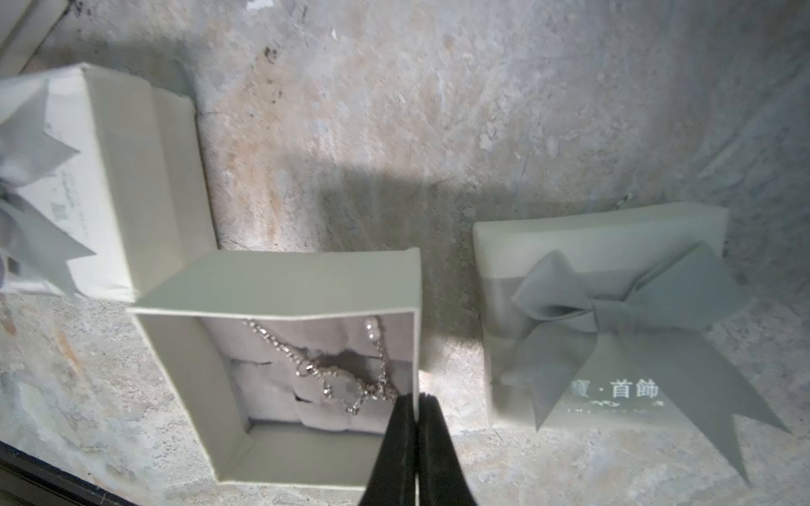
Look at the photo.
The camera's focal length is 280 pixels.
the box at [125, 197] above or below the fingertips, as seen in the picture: above
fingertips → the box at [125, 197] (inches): 5
